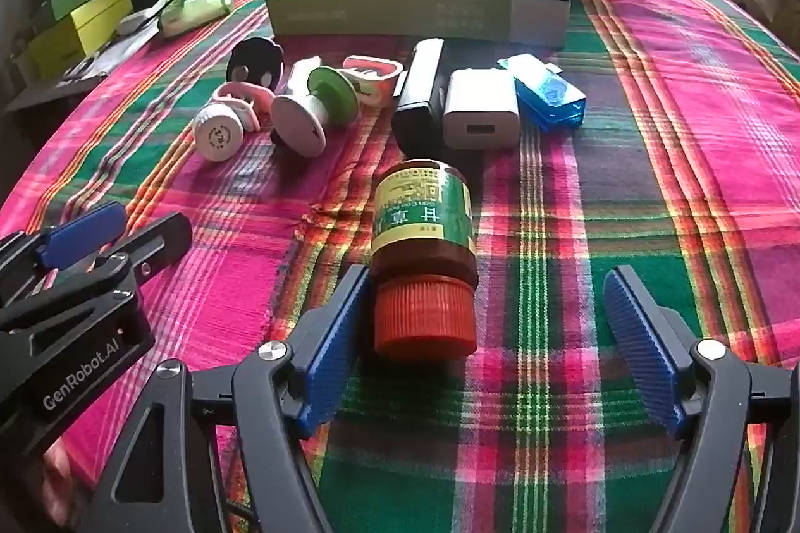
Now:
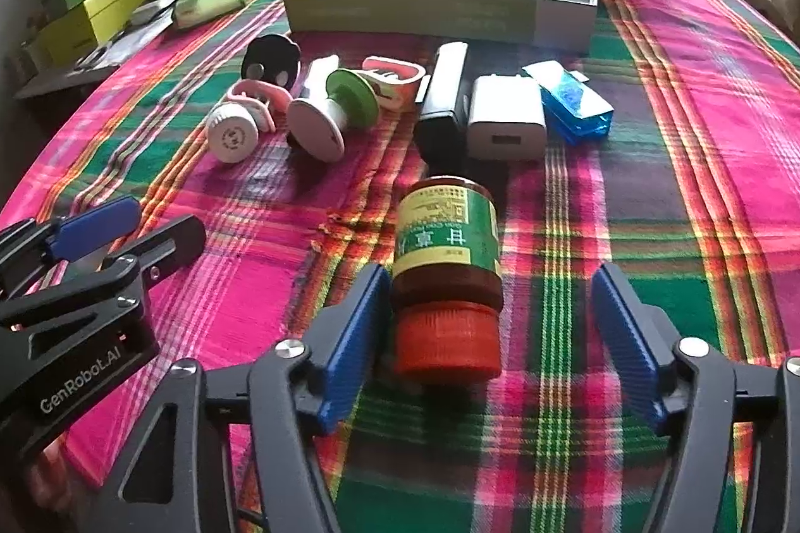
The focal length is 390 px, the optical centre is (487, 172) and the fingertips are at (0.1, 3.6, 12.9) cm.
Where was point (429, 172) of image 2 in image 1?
[406, 159]
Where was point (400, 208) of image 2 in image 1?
[378, 192]
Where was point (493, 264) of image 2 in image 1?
[466, 241]
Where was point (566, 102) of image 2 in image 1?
[540, 92]
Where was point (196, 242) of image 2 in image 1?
[183, 238]
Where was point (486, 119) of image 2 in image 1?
[460, 109]
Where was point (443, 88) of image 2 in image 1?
[419, 81]
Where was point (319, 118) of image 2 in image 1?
[301, 113]
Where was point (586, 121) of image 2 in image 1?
[560, 109]
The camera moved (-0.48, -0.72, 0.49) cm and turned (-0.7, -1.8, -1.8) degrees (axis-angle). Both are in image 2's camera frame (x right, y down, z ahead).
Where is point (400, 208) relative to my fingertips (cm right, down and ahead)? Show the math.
Same point in image 1: (378, 192)
Lens distortion: small
With the camera's turn undone = (378, 192) rotated by (0.7, 1.8, 1.8) degrees = (391, 184)
Disparity in y = 184 - 208 = -24 px
Pixels from centre = 184 - 172 = 12 px
Depth = (focal length * move down - pixels from centre * move ahead) / disparity = (390 * (-0.72) - 12 * 0.49) / (-24) = (-280.8 - 5.88) / (-24) = -286.68 / (-24) = 11.9 cm
Right of the camera = (x - centre x) * depth / focal length = (400 - 487) * 11.9 / 390 = -2.7 cm
Down from the camera = (y - centre y) * depth / focal length = (208 - 172) * 11.9 / 390 = 1.1 cm
Offset = (right, down, depth) - fingertips = (-2.7, 1.1, 11.9) - (0.1, 3.6, 12.9) = (-2.8, -2.5, -1.0) cm
Between the fingers? no
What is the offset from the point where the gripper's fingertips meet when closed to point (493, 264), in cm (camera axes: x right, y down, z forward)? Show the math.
Same point in image 1: (466, 241)
Lens distortion: small
With the camera's turn undone = (466, 241) rotated by (0.7, 1.8, 1.8) degrees = (476, 236)
Disparity in y = 236 - 264 = -28 px
Pixels from centre = 236 - 172 = 64 px
Depth = (focal length * move down - pixels from centre * move ahead) / disparity = (390 * (-0.72) - 64 * 0.49) / (-28) = (-280.8 - 31.36) / (-28) = -312.16 / (-28) = 11.1 cm
Right of the camera = (x - centre x) * depth / focal length = (493 - 487) * 11.1 / 390 = 0.2 cm
Down from the camera = (y - centre y) * depth / focal length = (264 - 172) * 11.1 / 390 = 2.6 cm
Offset = (right, down, depth) - fingertips = (0.2, 2.6, 11.1) - (0.1, 3.6, 12.9) = (0.1, -1.0, -1.8) cm
Between the fingers? maybe
